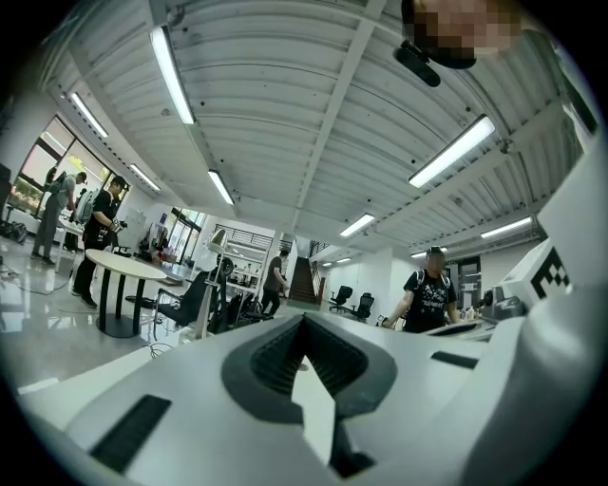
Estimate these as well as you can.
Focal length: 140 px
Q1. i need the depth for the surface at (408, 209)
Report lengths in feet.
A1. 8.2 ft

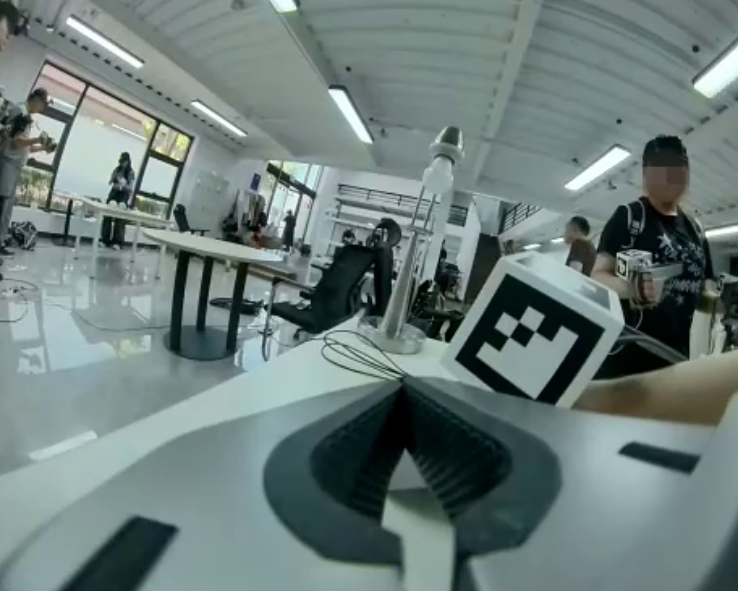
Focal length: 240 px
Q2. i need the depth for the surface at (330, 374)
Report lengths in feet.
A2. 1.1 ft

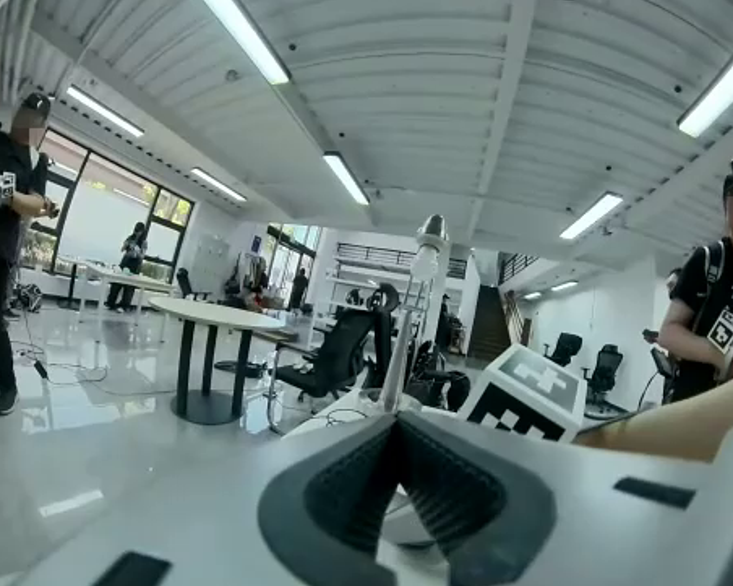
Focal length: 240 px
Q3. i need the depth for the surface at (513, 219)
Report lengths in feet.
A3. 10.9 ft

